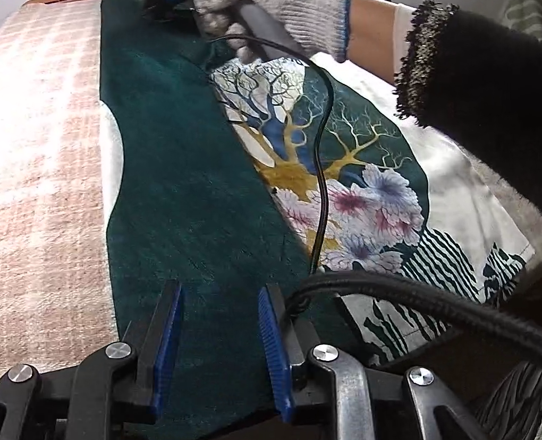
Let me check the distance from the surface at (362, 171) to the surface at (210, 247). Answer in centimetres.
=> 13.8
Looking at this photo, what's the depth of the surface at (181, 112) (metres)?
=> 0.232
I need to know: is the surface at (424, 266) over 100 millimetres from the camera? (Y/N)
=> Y
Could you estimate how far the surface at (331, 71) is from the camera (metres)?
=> 0.338
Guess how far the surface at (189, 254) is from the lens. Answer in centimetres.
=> 17.2
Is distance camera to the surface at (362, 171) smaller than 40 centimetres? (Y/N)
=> Y
